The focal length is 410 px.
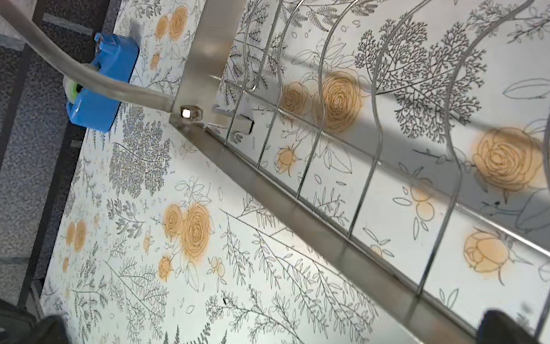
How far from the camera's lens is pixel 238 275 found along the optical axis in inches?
12.42

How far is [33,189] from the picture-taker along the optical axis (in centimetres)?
65.2

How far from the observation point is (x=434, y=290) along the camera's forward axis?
207 millimetres

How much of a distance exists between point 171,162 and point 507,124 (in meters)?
0.308

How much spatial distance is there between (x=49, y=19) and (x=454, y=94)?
603mm

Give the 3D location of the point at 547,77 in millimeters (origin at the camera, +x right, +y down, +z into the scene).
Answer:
(118, -39, 176)

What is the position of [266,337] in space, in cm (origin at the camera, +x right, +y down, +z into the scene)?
(-0.5, 9.8, 28.7)

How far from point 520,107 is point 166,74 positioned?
0.357 m

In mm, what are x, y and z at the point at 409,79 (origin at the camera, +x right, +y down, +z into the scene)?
(75, -49, 225)

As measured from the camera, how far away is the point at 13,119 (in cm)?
60.3

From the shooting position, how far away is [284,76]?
11.85 inches

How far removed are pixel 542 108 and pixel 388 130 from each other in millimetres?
76

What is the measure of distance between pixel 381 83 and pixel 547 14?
0.283 ft

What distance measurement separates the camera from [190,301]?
0.356 meters

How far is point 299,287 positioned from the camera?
27.0 cm

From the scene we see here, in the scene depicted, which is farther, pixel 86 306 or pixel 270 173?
pixel 86 306

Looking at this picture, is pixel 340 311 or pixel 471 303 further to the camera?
pixel 340 311

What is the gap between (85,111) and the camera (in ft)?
1.697

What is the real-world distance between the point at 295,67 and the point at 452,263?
6.21 inches

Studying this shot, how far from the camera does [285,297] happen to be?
27.8cm

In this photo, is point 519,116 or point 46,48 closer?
point 519,116

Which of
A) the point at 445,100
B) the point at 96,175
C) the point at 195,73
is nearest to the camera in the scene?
the point at 445,100

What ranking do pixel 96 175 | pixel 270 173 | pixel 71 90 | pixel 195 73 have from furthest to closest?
pixel 96 175 > pixel 71 90 > pixel 270 173 > pixel 195 73
